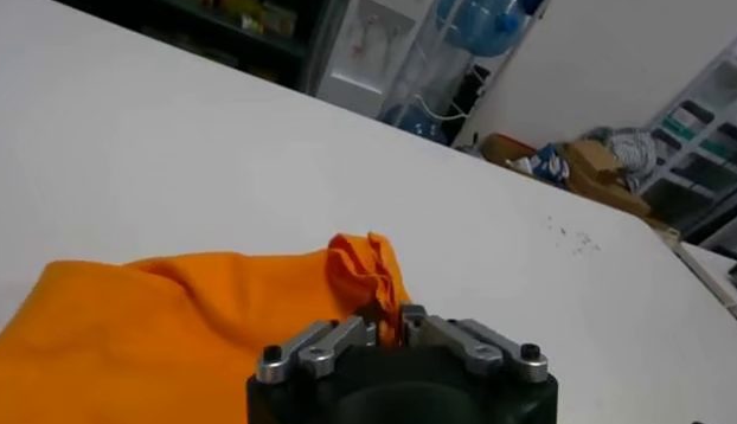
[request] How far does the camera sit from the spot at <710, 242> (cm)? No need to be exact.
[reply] Maybe 227 cm.
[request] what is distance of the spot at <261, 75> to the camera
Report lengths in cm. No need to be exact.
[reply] Roughly 188 cm.
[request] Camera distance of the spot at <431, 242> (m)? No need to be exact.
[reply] That's 0.46 m.
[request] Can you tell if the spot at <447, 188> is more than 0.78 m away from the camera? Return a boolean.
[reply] False
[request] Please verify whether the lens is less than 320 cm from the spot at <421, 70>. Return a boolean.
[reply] True
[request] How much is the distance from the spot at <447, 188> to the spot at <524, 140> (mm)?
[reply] Somewhere around 2077 mm.
